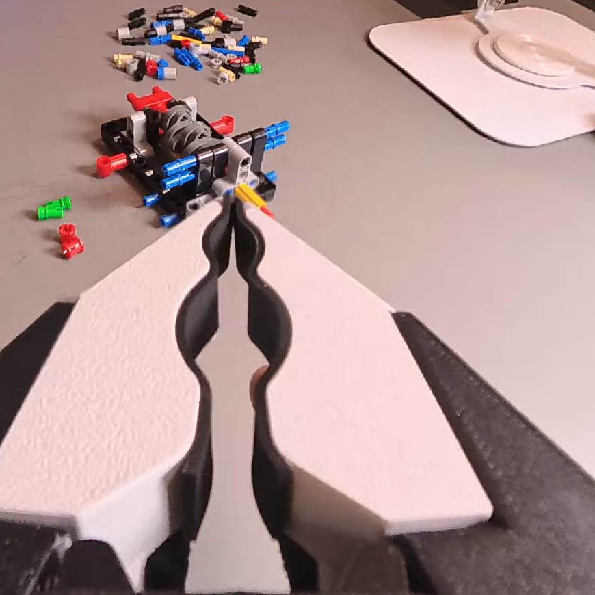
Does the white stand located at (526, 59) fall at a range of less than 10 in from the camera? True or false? false
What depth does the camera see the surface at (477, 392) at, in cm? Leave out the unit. 8.4
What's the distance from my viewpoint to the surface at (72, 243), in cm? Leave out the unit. 23.4
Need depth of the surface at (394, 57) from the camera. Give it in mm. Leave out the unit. 412
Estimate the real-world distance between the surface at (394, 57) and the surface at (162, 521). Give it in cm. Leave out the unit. 41.0
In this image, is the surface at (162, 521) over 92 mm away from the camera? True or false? false
